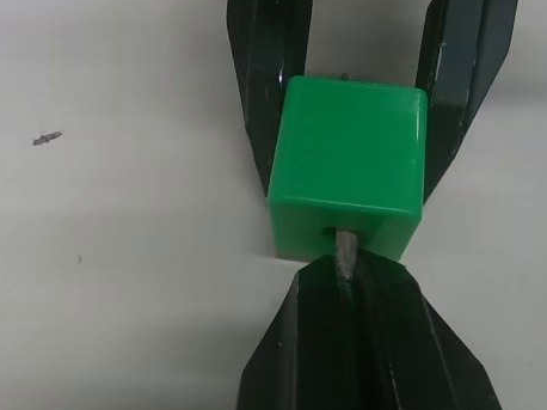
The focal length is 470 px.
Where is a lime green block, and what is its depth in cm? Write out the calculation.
Location: (349, 157)
Edges: (274, 166), (423, 173)
Size in pixels = sqrt((423 - 274)^2 + (173 - 166)^2) = 149 px
Actual size ≈ 2.7 cm
Depth = focal length * actual size / size in pixels = 470 * 2.7 / 149 = 8.5 cm
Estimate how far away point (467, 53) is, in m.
0.095
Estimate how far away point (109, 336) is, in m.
0.100
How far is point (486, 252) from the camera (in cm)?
10.9
